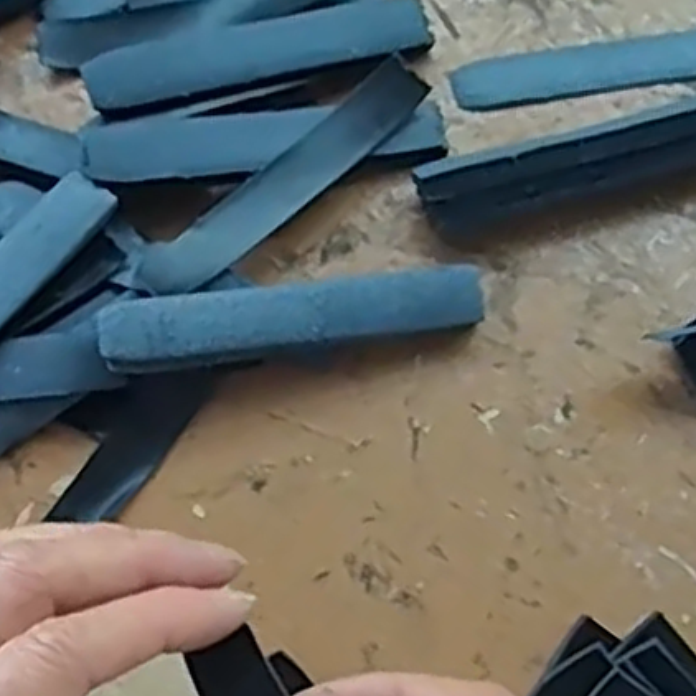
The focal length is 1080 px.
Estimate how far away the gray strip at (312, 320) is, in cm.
32.7
